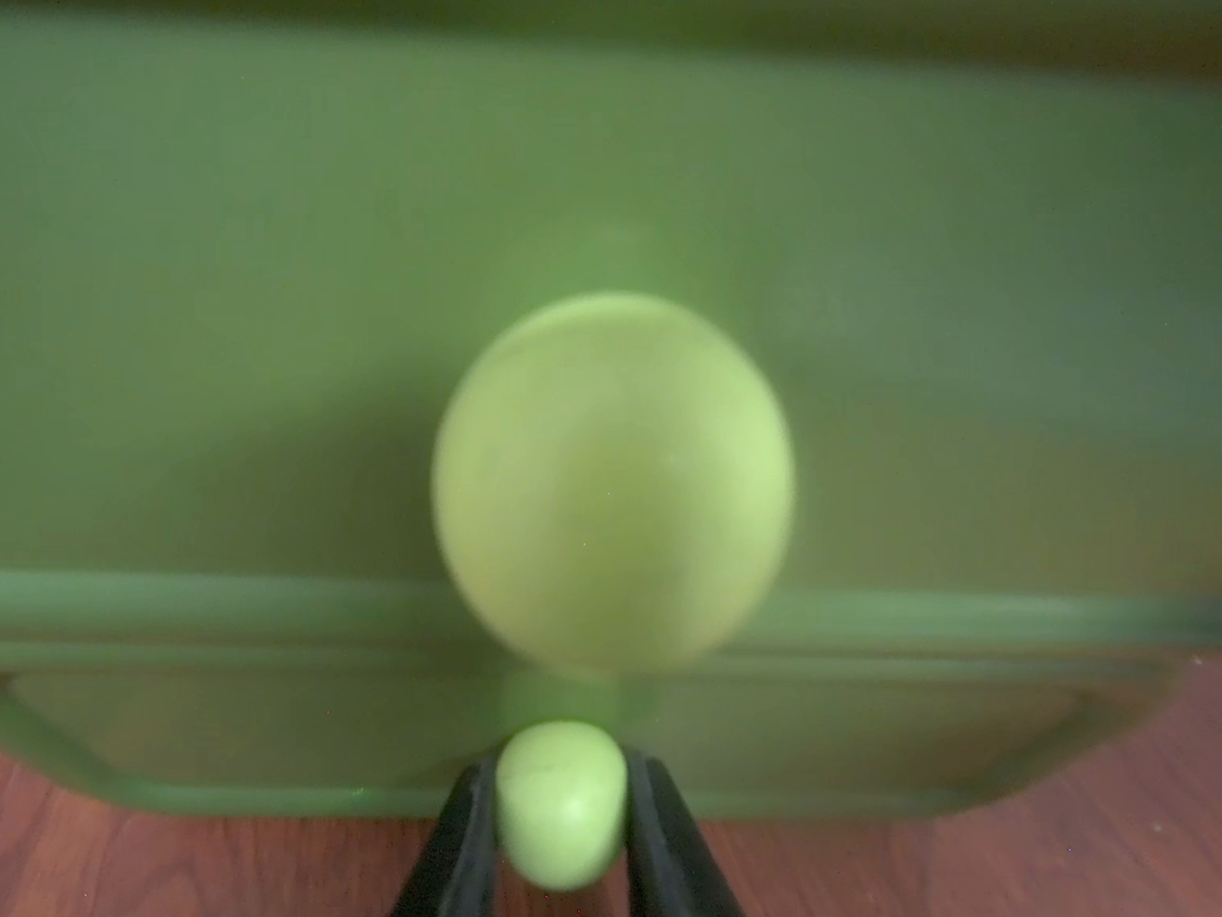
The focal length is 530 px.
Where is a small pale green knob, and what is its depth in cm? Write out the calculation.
Location: (563, 762)
Edge pixels: (496, 806), (625, 806)
Size in the image = 625 - 496 = 129 px
Physical size ≈ 2.0 cm
Depth = focal length × physical size / size in the image = 530 × 2.0 / 129 = 8.2 cm
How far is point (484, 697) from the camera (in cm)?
8.5
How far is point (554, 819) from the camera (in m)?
0.078
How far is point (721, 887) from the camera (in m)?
0.064
